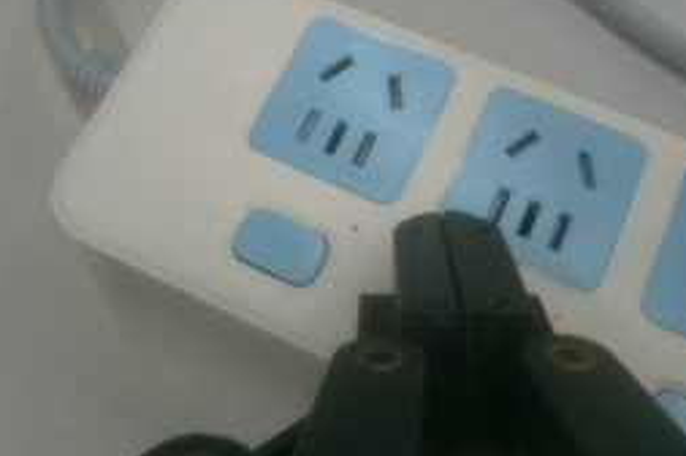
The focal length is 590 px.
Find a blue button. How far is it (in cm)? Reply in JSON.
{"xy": [280, 245], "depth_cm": 11.5}
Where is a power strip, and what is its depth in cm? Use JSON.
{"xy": [296, 126], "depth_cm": 12.2}
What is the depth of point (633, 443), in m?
0.057
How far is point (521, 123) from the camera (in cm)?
12.1
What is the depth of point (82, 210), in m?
0.118
